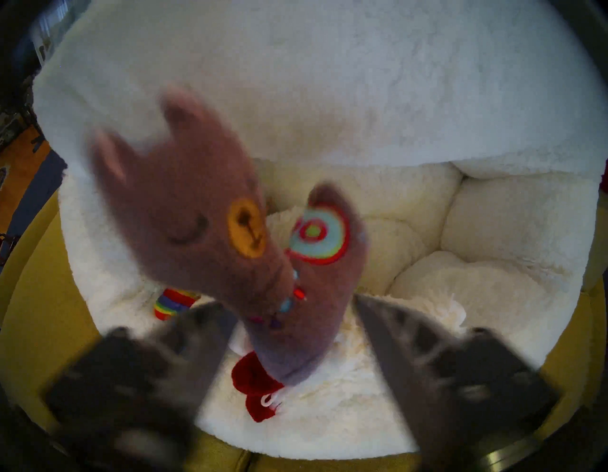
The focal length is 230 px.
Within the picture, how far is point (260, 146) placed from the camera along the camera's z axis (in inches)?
4.93

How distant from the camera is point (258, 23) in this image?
0.205 feet

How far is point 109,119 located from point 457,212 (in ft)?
1.068

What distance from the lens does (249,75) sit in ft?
0.260

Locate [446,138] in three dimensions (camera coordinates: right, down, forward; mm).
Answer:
(80, -52, 117)

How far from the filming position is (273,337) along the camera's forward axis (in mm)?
86

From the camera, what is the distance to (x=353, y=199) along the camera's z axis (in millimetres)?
254

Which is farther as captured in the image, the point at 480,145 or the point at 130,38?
the point at 480,145

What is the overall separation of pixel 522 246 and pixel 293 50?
0.768ft

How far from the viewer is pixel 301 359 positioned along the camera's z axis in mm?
88

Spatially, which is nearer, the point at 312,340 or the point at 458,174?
the point at 312,340

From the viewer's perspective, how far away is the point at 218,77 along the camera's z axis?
80 mm

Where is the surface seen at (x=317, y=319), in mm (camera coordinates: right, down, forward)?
(7, 34, 91)

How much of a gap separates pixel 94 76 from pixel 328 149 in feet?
0.386

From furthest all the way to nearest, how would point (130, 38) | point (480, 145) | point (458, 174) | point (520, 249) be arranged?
point (458, 174) > point (520, 249) > point (480, 145) > point (130, 38)

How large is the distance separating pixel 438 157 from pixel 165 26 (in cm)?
16.2

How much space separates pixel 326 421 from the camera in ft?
0.468
